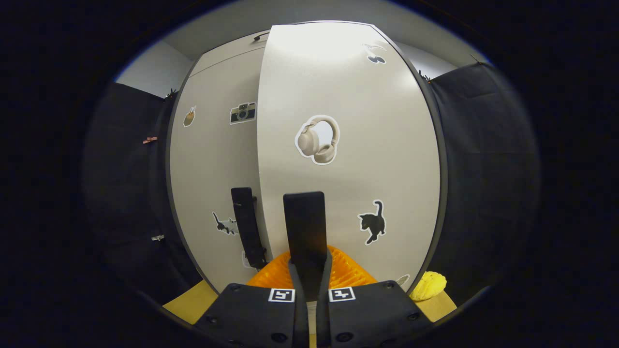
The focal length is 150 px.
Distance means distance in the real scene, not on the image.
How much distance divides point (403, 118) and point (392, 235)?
0.17 m

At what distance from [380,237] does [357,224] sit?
0.139ft

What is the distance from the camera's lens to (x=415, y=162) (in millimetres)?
140

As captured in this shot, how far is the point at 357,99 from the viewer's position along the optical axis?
0.408 ft

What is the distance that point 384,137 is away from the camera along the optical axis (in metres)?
0.13

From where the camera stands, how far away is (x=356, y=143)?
0.438 ft

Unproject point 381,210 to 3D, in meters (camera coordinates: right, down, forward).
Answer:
(0.080, 0.031, 0.146)

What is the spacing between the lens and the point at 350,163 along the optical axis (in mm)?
136

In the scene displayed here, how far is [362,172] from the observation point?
5.45 inches

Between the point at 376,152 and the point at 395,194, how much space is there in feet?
0.19

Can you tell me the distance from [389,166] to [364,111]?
7.3cm

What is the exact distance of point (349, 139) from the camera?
0.13 meters

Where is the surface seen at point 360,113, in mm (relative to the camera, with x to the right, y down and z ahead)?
(53, -86, 128)

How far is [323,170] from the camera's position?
0.444 ft

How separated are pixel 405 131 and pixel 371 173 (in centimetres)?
7.9

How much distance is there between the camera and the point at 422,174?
14.3 cm

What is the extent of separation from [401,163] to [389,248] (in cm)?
12.4

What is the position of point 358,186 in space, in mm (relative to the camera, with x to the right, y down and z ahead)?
(48, 1, 140)
